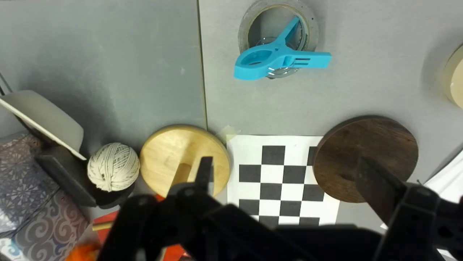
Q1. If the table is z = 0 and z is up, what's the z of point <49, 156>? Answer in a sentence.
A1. Its height is 2.2 inches.

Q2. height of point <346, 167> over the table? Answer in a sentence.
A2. Its height is 0.6 inches.

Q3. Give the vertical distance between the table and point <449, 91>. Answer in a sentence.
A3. It's 0.7 inches up.

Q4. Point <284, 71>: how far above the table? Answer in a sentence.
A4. It's 1.8 inches up.

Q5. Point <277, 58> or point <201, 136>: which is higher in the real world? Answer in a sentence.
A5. It's point <277, 58>.

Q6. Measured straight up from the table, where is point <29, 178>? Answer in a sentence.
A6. It's 2.9 inches up.

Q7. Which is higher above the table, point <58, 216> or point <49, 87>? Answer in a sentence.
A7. Point <58, 216> is higher.

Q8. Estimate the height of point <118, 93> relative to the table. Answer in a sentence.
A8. Its height is 0.0 inches.

